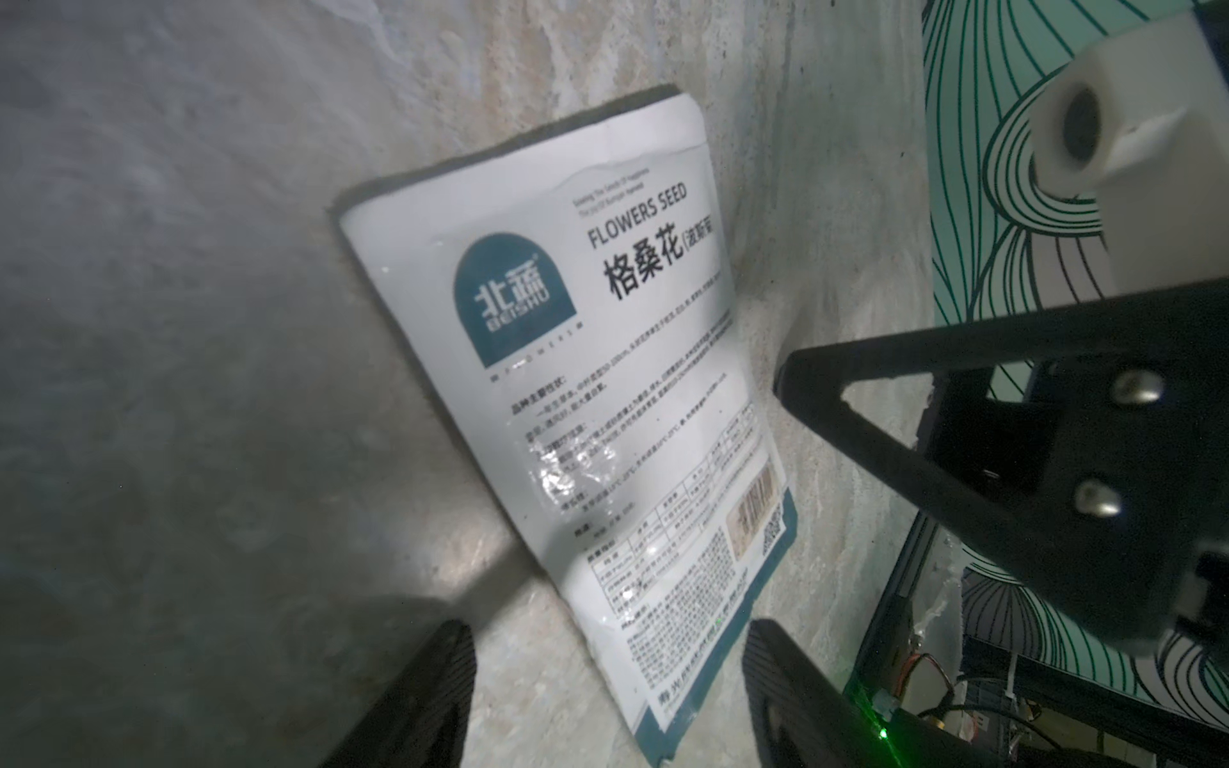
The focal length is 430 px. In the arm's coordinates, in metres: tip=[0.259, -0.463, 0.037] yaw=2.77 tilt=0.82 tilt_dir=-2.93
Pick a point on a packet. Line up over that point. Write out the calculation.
Packet: pixel (599, 397)
Going straight down, the gripper lands at: (549, 595)
Gap right in the image ≈ 0.012 m
Gap up in the image ≈ 0.048 m
Image right, in the arm's axes = (cos(yaw), sin(yaw)) = (cos(2.77), sin(2.77)) = (-0.932, 0.363)
Image up, in the arm's axes = (-sin(yaw), cos(yaw)) = (-0.363, -0.932)
Move = gap right · image right + gap up · image up = 0.012 · (-0.932, 0.363) + 0.048 · (-0.363, -0.932) = (-0.029, -0.040) m
New position = tip + move = (0.259, -0.463) + (-0.029, -0.040) = (0.230, -0.503) m
Length of the move = √((-0.029)² + (-0.040)²) = 0.049 m
Lined up to begin with (within 0.02 m)? 0.049 ≥ 0.02, so no
